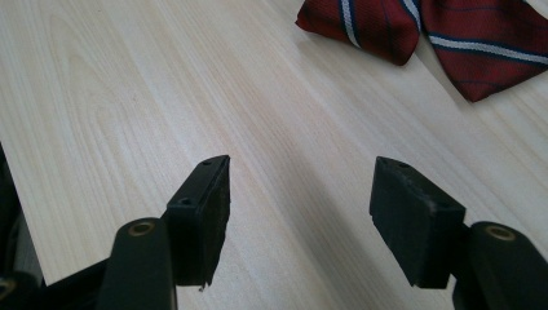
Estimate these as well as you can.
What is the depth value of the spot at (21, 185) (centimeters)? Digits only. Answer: 18.0
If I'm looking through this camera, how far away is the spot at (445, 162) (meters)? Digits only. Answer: 0.142
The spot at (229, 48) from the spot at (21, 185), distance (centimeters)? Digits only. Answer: 16.1
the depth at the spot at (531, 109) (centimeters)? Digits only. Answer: 14.1
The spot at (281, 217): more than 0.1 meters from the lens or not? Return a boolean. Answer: True
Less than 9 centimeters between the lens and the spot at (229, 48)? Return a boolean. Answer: False
